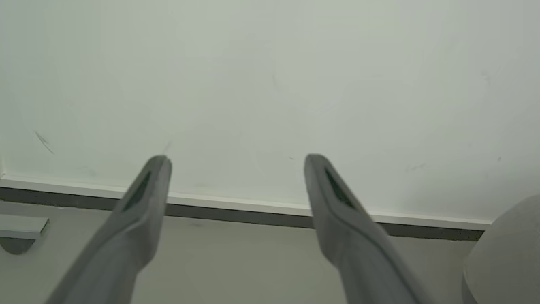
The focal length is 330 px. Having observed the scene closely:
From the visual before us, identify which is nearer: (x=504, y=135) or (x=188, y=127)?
(x=188, y=127)

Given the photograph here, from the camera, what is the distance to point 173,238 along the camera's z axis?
75.1 centimetres

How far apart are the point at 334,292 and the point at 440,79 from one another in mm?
489

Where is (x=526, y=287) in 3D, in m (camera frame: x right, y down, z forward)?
(0.398, 0.212, 0.555)

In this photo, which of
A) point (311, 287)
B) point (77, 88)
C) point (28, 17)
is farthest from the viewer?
point (311, 287)

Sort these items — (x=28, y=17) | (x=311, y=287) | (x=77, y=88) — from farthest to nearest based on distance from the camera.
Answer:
(x=311, y=287), (x=77, y=88), (x=28, y=17)

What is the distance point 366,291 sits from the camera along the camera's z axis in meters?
0.07

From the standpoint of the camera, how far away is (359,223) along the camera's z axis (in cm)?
8.4

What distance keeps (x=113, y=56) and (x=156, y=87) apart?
98 millimetres

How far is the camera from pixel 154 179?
0.302 ft

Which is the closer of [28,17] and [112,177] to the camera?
[28,17]

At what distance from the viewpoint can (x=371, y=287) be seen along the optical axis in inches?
2.79

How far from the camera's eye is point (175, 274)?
2.210 feet

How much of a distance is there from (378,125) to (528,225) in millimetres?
303

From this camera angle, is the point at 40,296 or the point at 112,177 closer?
the point at 40,296

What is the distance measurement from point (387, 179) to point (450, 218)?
23.7cm

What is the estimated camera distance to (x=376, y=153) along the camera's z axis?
776mm

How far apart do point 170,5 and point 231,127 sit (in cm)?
26.7

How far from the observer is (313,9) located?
23.42 inches

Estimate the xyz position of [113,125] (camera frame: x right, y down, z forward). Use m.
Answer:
(-0.327, -0.056, 0.659)

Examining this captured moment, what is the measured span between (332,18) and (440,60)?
9.40 inches

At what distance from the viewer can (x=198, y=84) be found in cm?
63.9

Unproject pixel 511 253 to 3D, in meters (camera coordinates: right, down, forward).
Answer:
(0.399, 0.167, 0.589)
